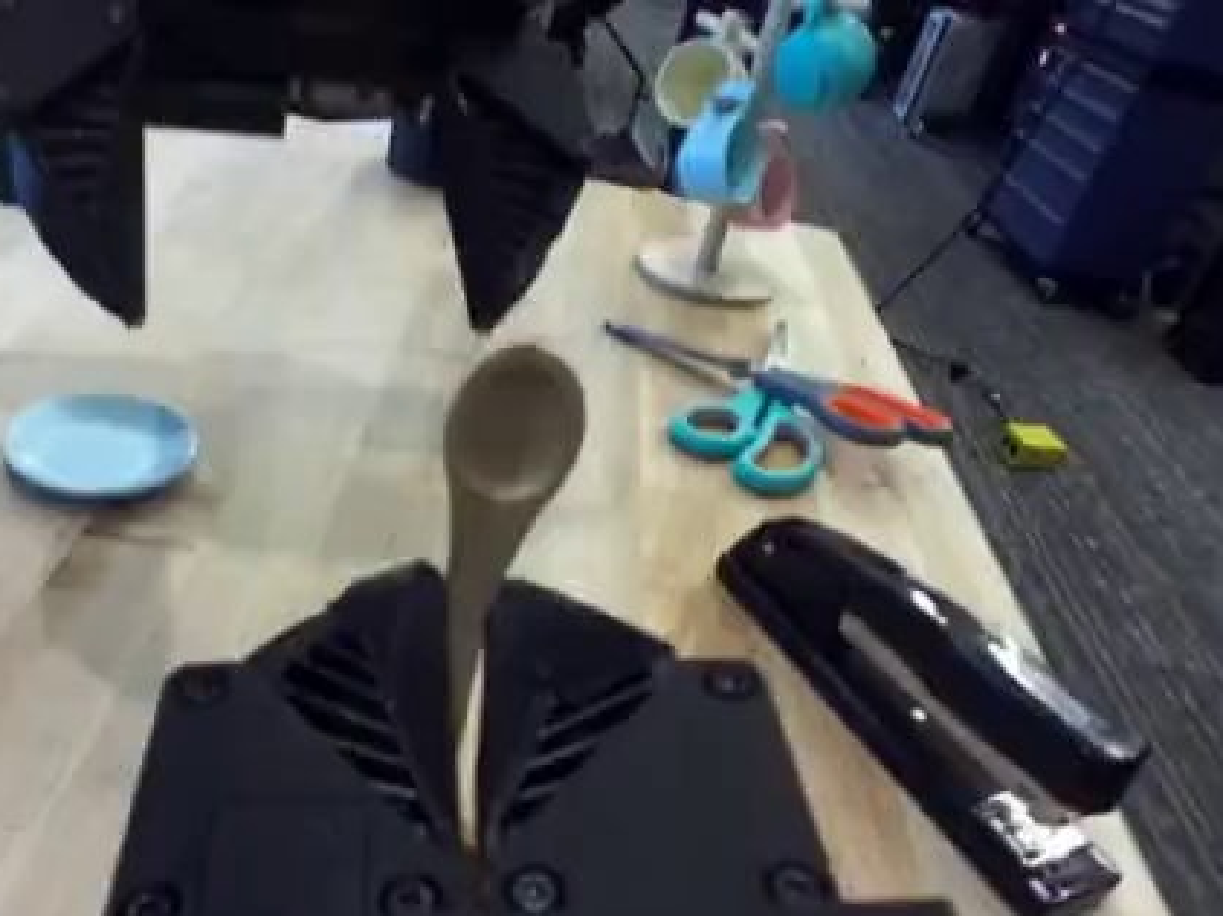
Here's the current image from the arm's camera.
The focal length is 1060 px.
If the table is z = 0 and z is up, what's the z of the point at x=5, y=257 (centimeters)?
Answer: 0.0 cm
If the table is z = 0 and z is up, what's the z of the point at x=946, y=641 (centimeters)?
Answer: 5.5 cm
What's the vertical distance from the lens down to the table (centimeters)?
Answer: 27.4 cm
